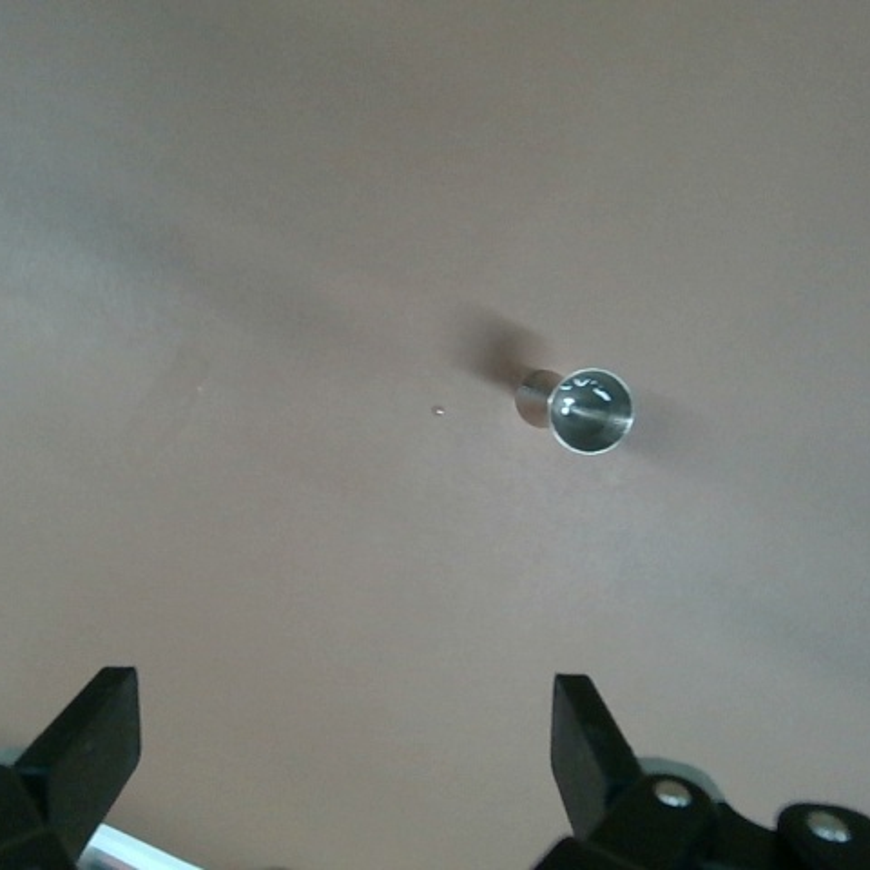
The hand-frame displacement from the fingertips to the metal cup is 12.0 cm right, 6.2 cm up and 23.9 cm forward.
